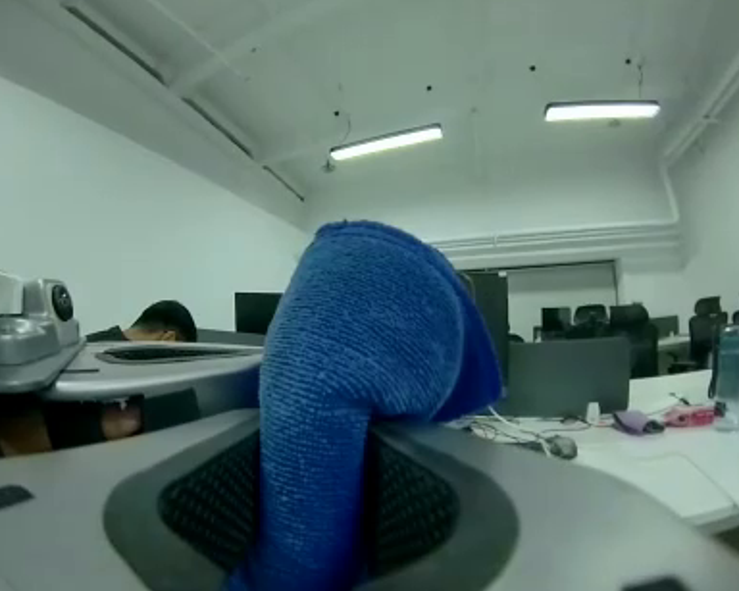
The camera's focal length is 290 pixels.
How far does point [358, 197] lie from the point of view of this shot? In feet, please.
14

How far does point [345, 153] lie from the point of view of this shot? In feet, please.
9

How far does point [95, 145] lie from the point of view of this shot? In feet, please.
5

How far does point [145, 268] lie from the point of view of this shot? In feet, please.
7

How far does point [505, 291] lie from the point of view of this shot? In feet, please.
3

